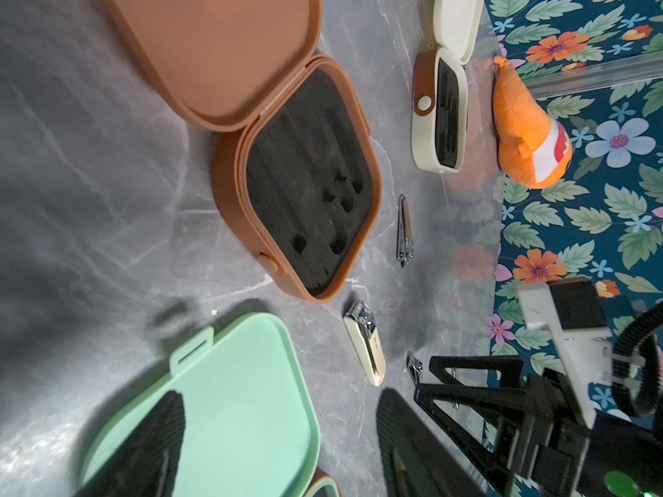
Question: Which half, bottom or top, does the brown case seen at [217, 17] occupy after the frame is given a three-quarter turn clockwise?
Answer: Bottom

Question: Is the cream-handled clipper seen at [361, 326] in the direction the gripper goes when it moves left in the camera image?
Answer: No

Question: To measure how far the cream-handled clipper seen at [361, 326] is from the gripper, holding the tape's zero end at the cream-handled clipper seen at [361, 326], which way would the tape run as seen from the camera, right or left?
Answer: Left

